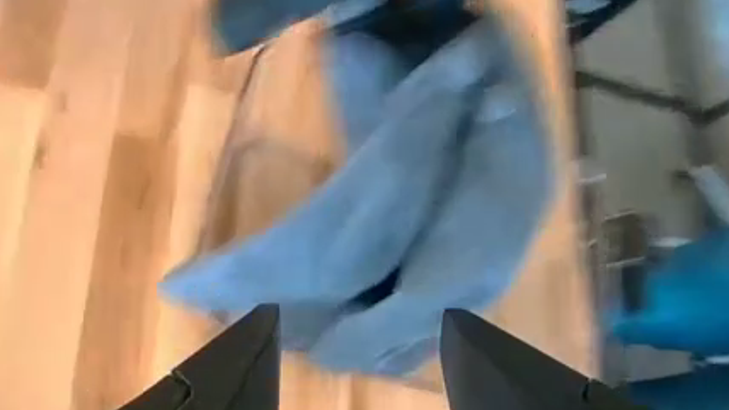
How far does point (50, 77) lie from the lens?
35.2 cm

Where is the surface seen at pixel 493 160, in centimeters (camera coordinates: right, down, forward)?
(5.7, -1.9, 25.3)

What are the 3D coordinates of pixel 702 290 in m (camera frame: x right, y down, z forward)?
(0.613, 0.157, 1.034)

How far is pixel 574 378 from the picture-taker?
7.7 centimetres

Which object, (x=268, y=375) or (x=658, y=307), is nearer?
(x=268, y=375)

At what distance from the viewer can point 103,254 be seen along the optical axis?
33.3 cm

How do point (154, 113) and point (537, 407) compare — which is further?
point (154, 113)

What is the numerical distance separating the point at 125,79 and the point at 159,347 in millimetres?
185

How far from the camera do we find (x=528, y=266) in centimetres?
48.2

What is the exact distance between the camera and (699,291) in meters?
1.037

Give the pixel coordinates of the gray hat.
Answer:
(406, 218)

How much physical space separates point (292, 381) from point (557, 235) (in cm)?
28.0

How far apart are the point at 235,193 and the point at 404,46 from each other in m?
0.183

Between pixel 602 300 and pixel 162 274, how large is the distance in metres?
0.378

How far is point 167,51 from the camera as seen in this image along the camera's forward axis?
39.4 cm

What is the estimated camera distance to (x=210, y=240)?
14.39 inches

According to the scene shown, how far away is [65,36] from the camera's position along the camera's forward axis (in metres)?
0.365

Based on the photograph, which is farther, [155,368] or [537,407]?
[155,368]
